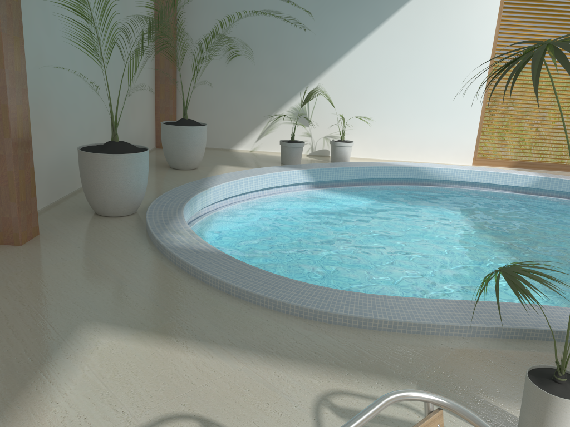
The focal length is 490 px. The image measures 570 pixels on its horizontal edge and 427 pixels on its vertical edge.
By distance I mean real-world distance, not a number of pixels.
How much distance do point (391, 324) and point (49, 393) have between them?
1874 mm

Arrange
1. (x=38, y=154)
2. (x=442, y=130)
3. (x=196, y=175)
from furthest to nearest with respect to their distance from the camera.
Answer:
(x=442, y=130), (x=196, y=175), (x=38, y=154)

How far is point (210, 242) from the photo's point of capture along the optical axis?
16.6 feet

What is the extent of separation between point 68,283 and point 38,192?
1.80 meters

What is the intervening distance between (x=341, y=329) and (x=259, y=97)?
6.43m

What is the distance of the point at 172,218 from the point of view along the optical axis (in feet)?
15.2

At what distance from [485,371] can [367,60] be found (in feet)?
22.5

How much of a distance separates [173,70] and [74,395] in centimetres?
706

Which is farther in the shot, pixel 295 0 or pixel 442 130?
pixel 442 130

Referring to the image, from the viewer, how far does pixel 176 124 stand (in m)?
6.93

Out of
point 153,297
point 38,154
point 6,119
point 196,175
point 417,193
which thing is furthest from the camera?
point 417,193

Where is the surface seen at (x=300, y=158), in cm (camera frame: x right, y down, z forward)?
(26, -90, 806)

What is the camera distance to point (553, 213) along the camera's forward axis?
7.10m

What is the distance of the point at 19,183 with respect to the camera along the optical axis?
12.7 ft

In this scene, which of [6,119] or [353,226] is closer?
[6,119]

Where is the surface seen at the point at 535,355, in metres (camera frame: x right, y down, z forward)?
(1.44, 0.82, 2.85)

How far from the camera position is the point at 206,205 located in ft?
19.1

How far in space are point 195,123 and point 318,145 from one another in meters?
2.67

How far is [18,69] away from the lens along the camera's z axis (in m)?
3.74

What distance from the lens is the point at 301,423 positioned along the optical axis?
2.17 m

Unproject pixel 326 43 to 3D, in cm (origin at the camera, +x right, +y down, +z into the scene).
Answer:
(71, -293, 847)

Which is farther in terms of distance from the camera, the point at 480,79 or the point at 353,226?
the point at 480,79

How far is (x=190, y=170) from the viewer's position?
23.4 feet
